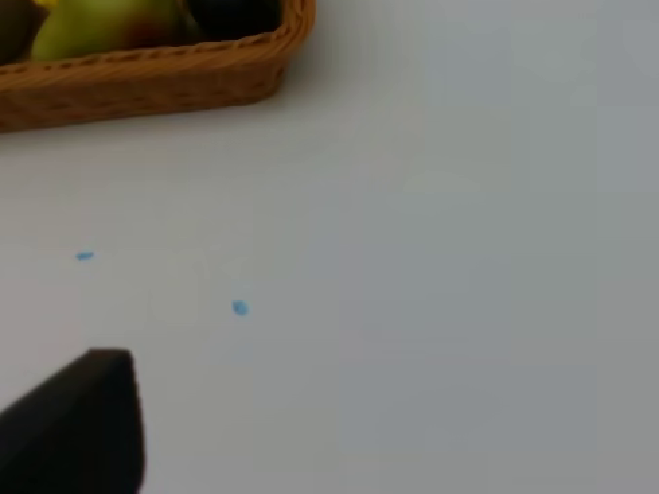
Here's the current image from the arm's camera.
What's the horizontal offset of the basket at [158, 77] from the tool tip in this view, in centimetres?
Maybe 16.9 centimetres to the left.
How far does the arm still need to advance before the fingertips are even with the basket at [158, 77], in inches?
Looks like 15.6 inches.
